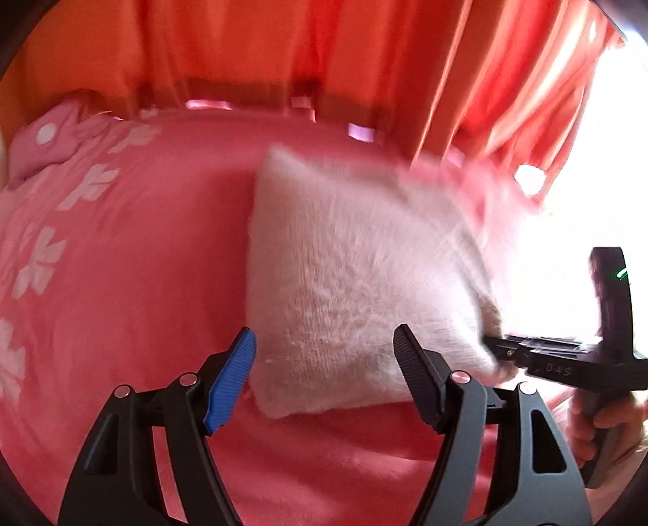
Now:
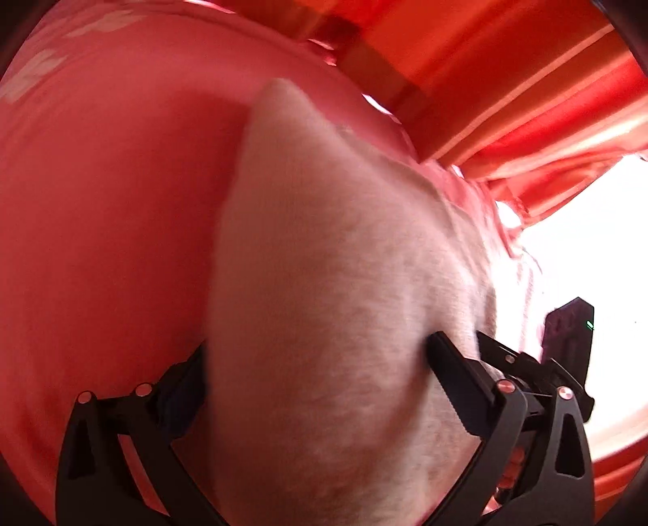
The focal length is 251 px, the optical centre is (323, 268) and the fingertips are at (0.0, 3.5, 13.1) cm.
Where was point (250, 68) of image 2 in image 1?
[253, 146]
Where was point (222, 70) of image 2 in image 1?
[233, 153]
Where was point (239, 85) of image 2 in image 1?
[248, 160]
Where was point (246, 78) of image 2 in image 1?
[251, 151]
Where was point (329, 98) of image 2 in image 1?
[315, 147]
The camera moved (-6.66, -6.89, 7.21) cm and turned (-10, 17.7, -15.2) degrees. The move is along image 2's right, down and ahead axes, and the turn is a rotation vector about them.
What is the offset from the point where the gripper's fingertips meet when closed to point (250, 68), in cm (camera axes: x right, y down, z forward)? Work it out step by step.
Match in image 1: (253, 146)
Lens distortion: too large to triangulate
Depth: about 18.2 cm
Right of the camera: about -7.2 cm
Down from the camera: about -19.8 cm
Offset = (right, down, depth) - fingertips = (-7.2, -19.8, 18.2) - (0.0, 3.5, 13.1) = (-7.2, -23.3, 5.1) cm
Between the fingers? no
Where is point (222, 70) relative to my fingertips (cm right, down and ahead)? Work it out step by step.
Match in image 1: (233, 153)
Lens distortion: too large to triangulate
Depth: about 16.1 cm
Right of the camera: about -9.2 cm
Down from the camera: about -18.0 cm
Offset = (right, down, depth) - fingertips = (-9.2, -18.0, 16.1) - (0.0, 3.5, 13.1) = (-9.2, -21.5, 3.0) cm
Between the fingers? no
